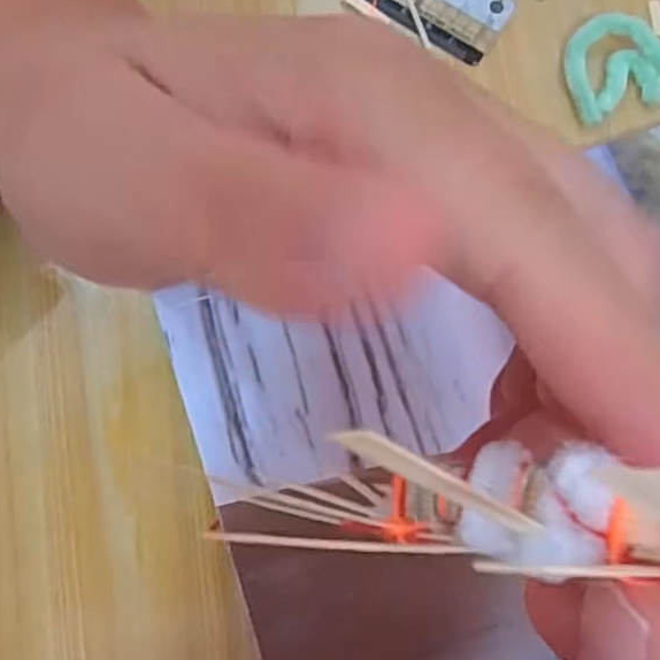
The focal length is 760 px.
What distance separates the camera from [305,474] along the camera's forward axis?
23.2 cm

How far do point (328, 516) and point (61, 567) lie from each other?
0.081 m

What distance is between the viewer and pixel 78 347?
0.820 ft

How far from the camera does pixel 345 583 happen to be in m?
0.229

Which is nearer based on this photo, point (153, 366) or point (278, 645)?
point (278, 645)

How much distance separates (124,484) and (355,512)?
0.236ft

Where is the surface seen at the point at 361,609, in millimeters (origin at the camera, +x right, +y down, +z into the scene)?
(10, 82, 226)

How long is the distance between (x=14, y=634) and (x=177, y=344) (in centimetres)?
9.6

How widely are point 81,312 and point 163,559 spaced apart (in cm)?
8.2

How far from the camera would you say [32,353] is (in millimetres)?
249

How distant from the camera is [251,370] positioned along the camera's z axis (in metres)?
0.235

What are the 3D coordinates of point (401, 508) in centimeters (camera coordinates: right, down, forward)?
(2.2, 5.3, 22.9)

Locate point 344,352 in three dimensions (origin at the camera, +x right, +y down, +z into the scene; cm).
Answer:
(0.5, 0.7, 23.5)

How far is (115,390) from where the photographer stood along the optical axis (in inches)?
9.76

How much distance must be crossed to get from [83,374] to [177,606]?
77 mm

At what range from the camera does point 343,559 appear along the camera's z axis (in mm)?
230

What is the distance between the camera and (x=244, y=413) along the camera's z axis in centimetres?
23.4

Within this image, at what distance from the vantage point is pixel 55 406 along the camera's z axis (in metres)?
0.246

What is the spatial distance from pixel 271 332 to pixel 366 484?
0.054 metres
